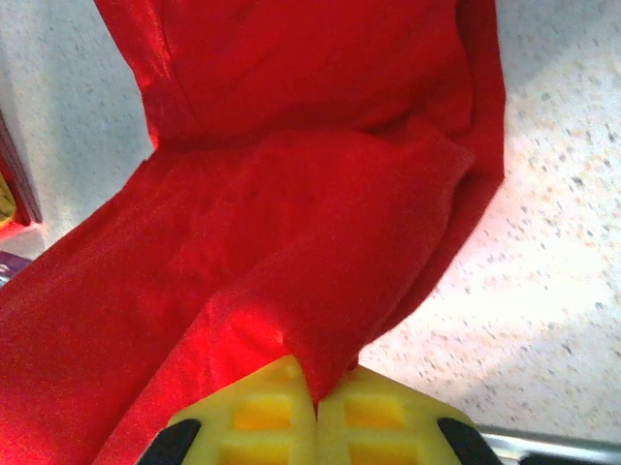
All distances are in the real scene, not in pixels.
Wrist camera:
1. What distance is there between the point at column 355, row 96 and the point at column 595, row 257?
Approximately 0.151 m
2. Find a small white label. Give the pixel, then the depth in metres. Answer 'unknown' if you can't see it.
unknown
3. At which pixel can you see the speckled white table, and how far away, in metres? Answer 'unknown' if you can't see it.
column 543, row 242, 0.198 m
